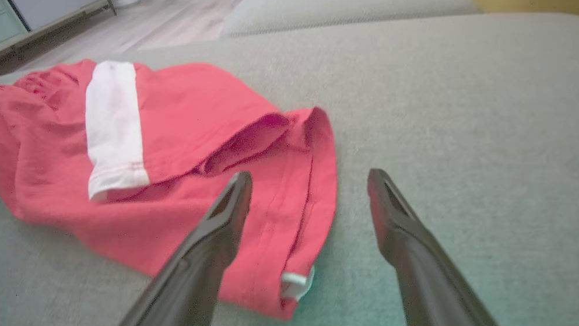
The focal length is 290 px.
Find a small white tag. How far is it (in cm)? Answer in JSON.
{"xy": [296, 280], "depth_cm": 12.5}
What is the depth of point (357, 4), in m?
0.566
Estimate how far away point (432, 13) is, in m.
0.541
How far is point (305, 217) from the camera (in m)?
0.153
